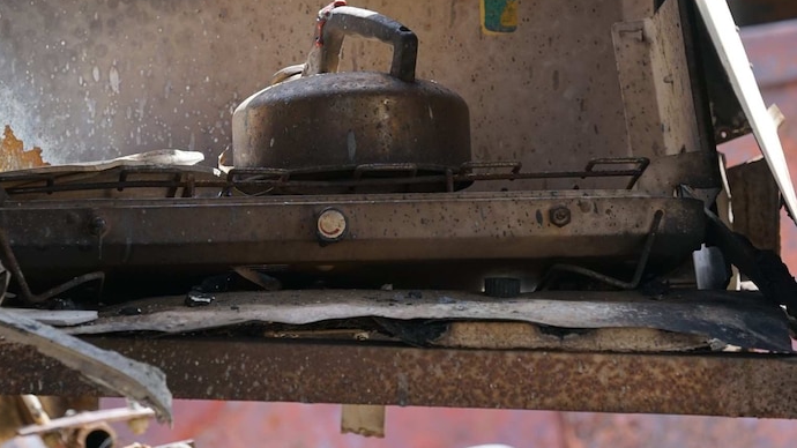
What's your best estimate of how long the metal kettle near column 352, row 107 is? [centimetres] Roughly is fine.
16 cm

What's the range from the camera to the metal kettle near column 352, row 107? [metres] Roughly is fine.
1.17 m

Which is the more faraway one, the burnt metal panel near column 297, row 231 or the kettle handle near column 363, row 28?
The kettle handle

